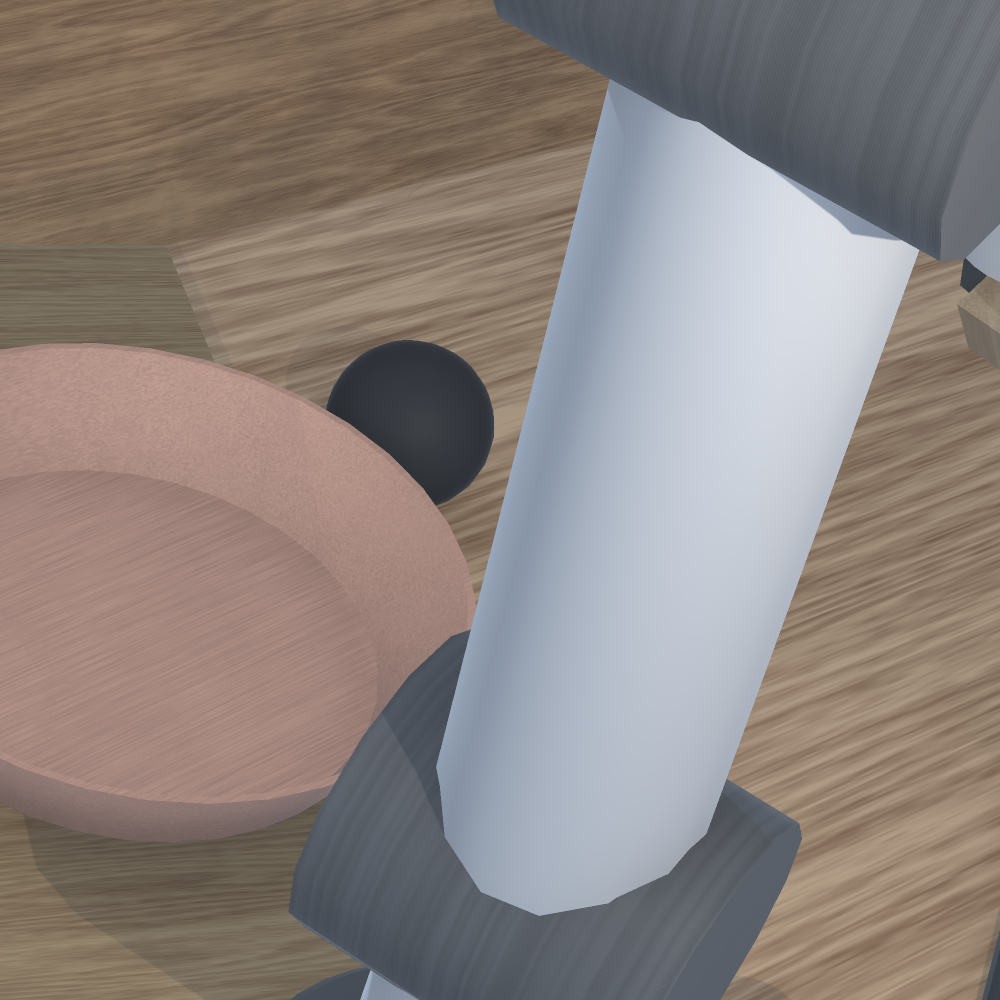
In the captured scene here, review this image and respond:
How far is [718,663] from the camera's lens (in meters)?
0.789

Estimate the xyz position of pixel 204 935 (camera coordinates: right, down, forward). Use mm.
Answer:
(-99, 146, 1062)

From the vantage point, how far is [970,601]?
1.308m

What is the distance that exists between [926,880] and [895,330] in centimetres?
34.9

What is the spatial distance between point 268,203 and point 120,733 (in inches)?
34.23

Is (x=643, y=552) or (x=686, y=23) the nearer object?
(x=686, y=23)

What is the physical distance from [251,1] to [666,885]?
3.445 ft

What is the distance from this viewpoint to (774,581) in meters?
0.773

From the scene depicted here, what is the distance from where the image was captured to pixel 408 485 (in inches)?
47.18

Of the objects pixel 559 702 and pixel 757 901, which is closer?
pixel 559 702

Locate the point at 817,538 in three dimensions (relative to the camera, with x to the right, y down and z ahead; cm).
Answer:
(13.1, 1.6, 131.4)

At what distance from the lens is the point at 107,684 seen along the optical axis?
113.4 centimetres

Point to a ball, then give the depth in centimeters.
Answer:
(420,412), 121.4 centimeters

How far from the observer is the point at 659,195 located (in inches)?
26.89

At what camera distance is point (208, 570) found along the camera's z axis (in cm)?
119.4

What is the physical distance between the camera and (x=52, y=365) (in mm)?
1206

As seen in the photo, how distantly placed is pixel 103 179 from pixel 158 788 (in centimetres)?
79.4

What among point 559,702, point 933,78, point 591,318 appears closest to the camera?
point 933,78
